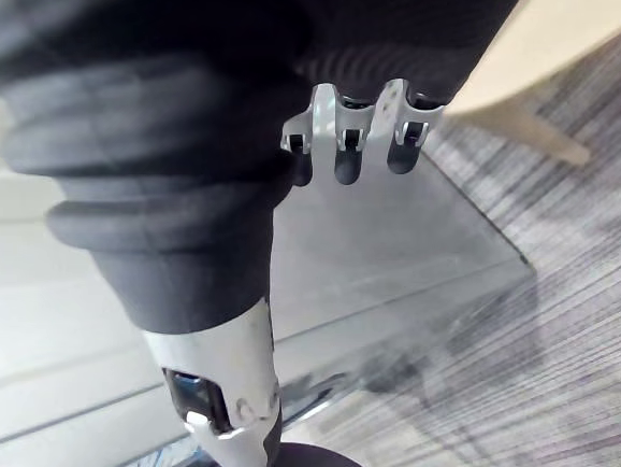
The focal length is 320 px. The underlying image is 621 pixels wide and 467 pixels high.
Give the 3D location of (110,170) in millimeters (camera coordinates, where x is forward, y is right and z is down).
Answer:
(48, -30, -9)

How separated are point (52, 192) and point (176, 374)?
255 mm

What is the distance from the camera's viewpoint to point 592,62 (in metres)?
0.448

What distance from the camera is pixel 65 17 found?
0.114ft

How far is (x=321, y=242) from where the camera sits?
35.6cm

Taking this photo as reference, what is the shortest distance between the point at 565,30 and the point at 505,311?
53.3 cm

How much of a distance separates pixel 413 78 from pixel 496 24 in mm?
21

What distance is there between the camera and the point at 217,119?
0.046 metres

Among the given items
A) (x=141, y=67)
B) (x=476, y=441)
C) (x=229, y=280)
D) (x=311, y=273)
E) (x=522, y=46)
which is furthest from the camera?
(x=476, y=441)

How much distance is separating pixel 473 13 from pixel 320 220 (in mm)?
316

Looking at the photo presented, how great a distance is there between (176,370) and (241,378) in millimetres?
14

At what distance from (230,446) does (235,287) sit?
48mm

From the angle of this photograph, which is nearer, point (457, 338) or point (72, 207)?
point (72, 207)

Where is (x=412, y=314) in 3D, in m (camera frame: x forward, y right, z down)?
(0.350, 0.108, 0.086)

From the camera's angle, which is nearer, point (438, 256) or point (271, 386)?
point (271, 386)

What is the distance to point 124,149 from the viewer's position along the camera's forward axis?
0.045 m

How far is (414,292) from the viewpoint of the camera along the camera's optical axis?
375 millimetres

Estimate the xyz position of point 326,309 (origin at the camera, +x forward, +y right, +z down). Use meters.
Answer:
(0.301, 0.014, 0.070)

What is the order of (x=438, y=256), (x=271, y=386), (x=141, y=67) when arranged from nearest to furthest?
1. (x=141, y=67)
2. (x=271, y=386)
3. (x=438, y=256)

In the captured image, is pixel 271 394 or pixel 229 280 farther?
pixel 271 394

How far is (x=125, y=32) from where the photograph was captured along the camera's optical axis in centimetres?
3.7

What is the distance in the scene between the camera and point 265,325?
7.4 centimetres

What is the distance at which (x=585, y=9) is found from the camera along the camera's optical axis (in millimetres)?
137
